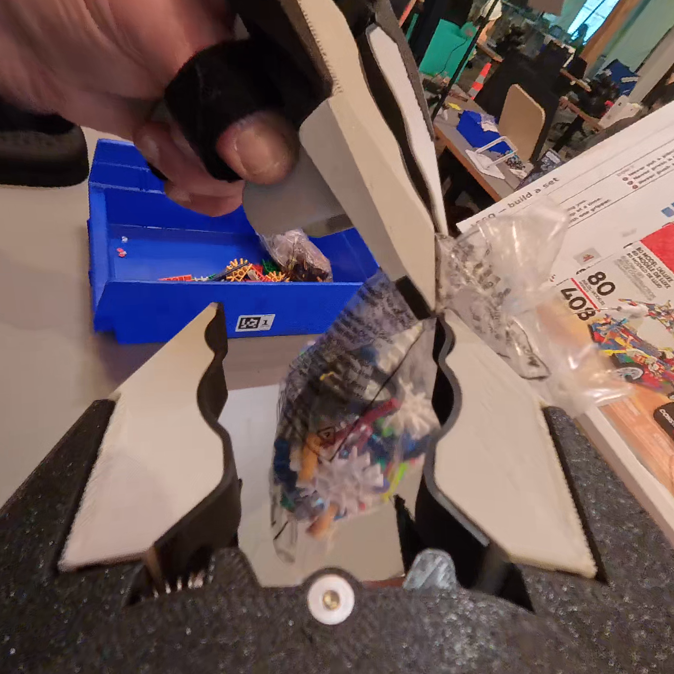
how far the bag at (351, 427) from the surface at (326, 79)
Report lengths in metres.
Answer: Roughly 0.107 metres
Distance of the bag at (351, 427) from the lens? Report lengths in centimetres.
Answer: Roughly 14.4 centimetres
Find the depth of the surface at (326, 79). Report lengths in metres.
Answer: Roughly 0.097 metres
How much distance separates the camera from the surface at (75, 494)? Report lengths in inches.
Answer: Roughly 2.7 inches
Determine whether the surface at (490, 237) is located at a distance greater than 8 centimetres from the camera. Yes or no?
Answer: Yes
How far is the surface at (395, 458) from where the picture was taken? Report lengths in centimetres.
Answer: Roughly 14.4 centimetres
